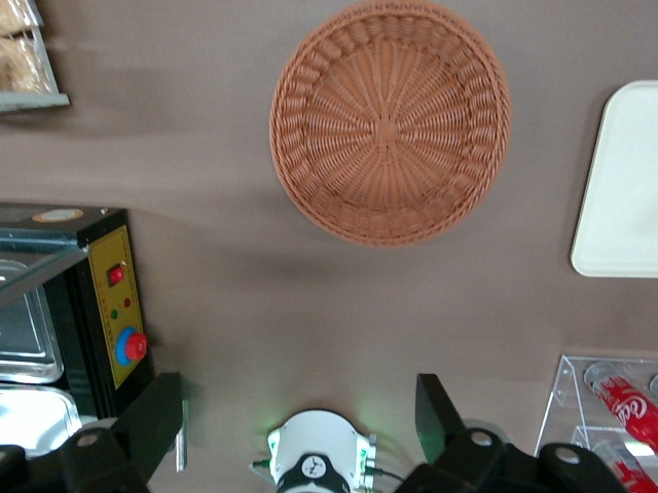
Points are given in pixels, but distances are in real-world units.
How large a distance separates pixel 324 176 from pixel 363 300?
0.21m

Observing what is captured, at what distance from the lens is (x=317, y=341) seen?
66.9 cm

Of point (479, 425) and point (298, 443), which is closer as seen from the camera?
point (298, 443)

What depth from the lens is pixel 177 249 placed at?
24.51 inches

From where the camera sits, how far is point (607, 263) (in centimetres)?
58.5

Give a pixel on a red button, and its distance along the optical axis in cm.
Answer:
[116, 275], 57.9 cm

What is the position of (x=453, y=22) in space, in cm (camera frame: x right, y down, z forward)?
(13.5, -25.4, 43.8)

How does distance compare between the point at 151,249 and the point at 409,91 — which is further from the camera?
the point at 151,249

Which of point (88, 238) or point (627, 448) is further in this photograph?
point (627, 448)

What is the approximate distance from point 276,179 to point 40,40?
1.111 feet

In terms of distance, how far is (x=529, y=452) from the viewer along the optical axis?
2.383ft

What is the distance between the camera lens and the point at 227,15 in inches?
19.70

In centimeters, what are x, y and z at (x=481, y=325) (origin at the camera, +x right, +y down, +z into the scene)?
(24.0, 11.7, 63.7)

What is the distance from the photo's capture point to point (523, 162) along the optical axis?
542 mm

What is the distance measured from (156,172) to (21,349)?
32.2cm

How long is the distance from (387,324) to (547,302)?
0.25 meters

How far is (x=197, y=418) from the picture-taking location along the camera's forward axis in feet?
2.45

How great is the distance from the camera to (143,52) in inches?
20.56
